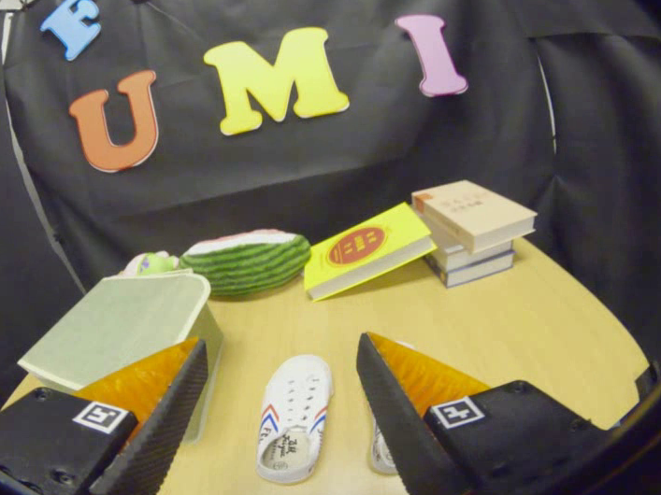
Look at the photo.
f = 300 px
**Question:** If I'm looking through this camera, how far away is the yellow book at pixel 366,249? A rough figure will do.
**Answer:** 23 inches.

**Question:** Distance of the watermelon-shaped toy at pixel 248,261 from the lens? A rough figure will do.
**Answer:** 23 inches.

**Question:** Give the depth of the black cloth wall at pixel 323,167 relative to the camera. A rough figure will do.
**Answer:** 30 inches.

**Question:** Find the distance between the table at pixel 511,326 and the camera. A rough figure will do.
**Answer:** 17 inches.

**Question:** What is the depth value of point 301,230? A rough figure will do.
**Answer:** 33 inches.

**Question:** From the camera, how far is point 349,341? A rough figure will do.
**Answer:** 19 inches.

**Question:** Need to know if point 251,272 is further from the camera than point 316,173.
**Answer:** No.

